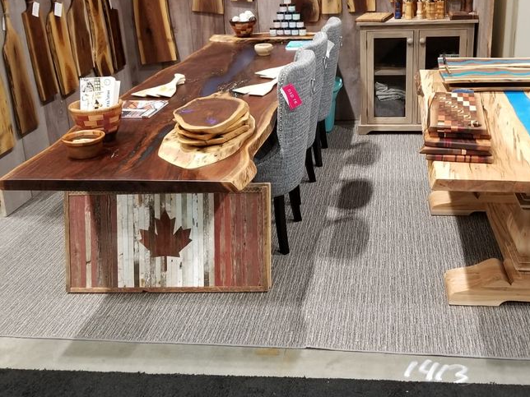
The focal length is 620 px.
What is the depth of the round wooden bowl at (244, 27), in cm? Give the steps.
Endpoints: (229, 22), (256, 22)
Actual size ≈ 17.4 cm
Size in pixels = 256 − 229 = 27 px
Distance from the camera = focal length × actual size / size in pixels = 620 × 17.4 / 27 = 399.6 cm
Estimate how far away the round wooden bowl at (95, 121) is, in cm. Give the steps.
Endpoints: (69, 116), (121, 116)
Actual size ≈ 17.8 cm
Size in pixels = 121 − 69 = 52 px
Distance from the camera = focal length × actual size / size in pixels = 620 × 17.8 / 52 = 212.2 cm
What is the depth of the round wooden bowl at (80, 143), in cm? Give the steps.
Endpoints: (61, 140), (104, 140)
Actual size ≈ 14.3 cm
Size in pixels = 104 − 61 = 43 px
Distance from the camera = focal length × actual size / size in pixels = 620 × 14.3 / 43 = 206.2 cm
